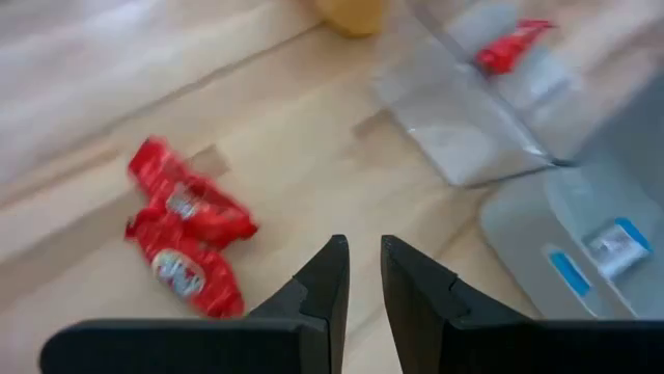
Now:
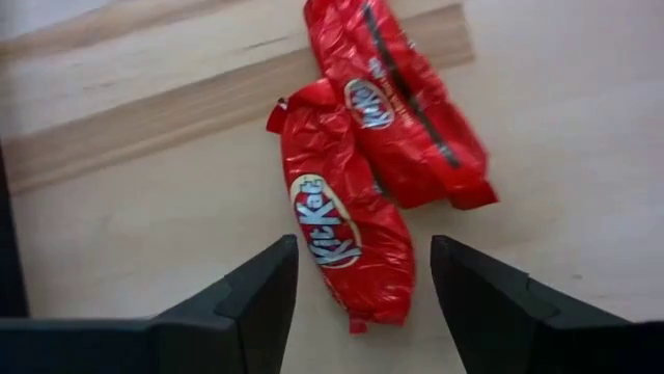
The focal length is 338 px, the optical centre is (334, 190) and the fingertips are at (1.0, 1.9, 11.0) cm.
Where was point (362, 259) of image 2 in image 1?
[208, 282]
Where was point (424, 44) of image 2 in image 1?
[203, 167]
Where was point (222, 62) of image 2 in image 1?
[81, 208]
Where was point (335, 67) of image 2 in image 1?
[158, 192]
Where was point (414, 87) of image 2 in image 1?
[203, 190]
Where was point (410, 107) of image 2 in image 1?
[204, 200]
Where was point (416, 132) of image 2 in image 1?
[211, 211]
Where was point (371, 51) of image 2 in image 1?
[176, 179]
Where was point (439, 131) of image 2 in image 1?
[221, 206]
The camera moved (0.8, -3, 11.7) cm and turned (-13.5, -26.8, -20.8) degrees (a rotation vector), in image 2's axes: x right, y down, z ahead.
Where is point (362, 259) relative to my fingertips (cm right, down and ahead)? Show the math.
Match in image 1: (208, 282)
Lens distortion: small
Corrected for the turn = (208, 282) rotated by (13.5, 26.8, 20.8) degrees = (362, 179)
Shift in y = 179 - 259 = -80 px
Pixels from centre = 179 - 190 = -11 px
Depth = (focal length × move down - pixels from centre × move ahead) / shift = (338 × (-3) - (-11) × 11.7) / (-80) = (-1014 - (-128.7)) / (-80) = -885.3 / (-80) = 11.1 cm
Right of the camera = (x - centre x) × depth / focal length = (362 - 334) × 11.1 / 338 = 0.9 cm
Down from the camera = (y - centre y) × depth / focal length = (259 - 190) × 11.1 / 338 = 2.3 cm
Offset = (right, down, depth) - fingertips = (0.9, 2.3, 11.1) - (1.0, 1.9, 11.0) = (-0.1, 0.4, 0.1) cm
If I closed now, would that point be between the fingertips? yes
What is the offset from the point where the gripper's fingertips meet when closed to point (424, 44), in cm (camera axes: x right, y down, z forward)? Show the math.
Match in image 1: (203, 167)
Lens distortion: small, but the parallax is too slight for a reliable depth
Depth by eye ≈ 12.2 cm
Right of the camera = (x - centre x) × depth / focal length = (424 - 334) × 12.2 / 338 = 3.2 cm
Down from the camera = (y - centre y) × depth / focal length = (44 - 190) × 12.2 / 338 = -5.3 cm
Offset = (right, down, depth) - fingertips = (3.2, -5.3, 12.2) - (1.0, 1.9, 11.0) = (2.2, -7.2, 1.2) cm
If I closed now, would that point be between the fingertips? no
